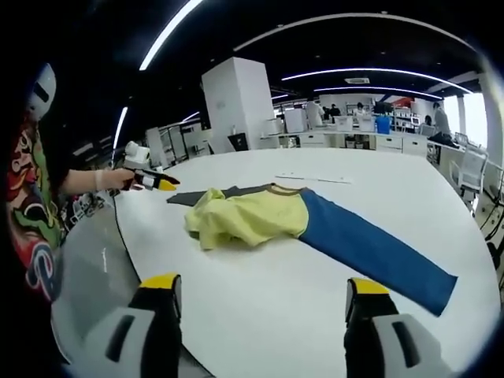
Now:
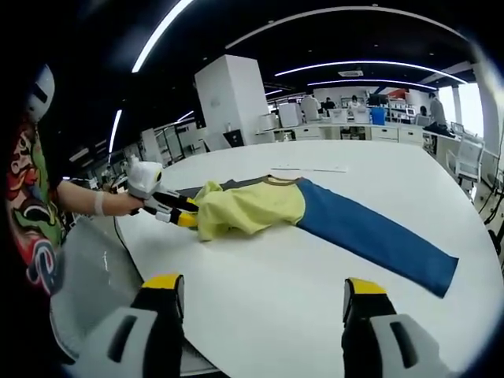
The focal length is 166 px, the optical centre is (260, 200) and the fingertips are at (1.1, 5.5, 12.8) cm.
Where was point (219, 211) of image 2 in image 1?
[221, 221]
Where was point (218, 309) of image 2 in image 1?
[217, 319]
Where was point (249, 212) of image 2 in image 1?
[251, 223]
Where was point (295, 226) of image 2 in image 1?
[298, 239]
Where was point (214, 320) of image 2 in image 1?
[212, 330]
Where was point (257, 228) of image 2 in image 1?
[259, 240]
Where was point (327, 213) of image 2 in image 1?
[330, 226]
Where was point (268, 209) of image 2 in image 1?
[270, 220]
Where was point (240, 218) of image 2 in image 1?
[242, 229]
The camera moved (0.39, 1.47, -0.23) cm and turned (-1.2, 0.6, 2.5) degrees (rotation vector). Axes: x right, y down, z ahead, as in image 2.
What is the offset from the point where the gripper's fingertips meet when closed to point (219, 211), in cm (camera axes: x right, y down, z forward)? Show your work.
Same point in image 1: (221, 221)
Lens distortion: small
With the camera's turn undone = (221, 221) rotated by (1.2, -0.6, -2.5) degrees = (220, 219)
Disparity in y = 219 - 211 = 8 px, too small to triangulate
Depth ≈ 32.0 cm
Right of the camera ≈ -8.2 cm
Down from the camera ≈ 2.1 cm
Offset = (right, down, depth) - fingertips = (-8.2, 2.1, 32.0) - (1.1, 5.5, 12.8) = (-9.3, -3.4, 19.2) cm
Between the fingers? no
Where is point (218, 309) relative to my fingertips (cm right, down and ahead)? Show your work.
Same point in image 1: (217, 319)
Lens distortion: too large to triangulate
Depth ≈ 18.5 cm
Right of the camera ≈ -5.7 cm
Down from the camera ≈ 14.6 cm
Offset = (right, down, depth) - fingertips = (-5.7, 14.6, 18.5) - (1.1, 5.5, 12.8) = (-6.8, 9.1, 5.7) cm
Between the fingers? no
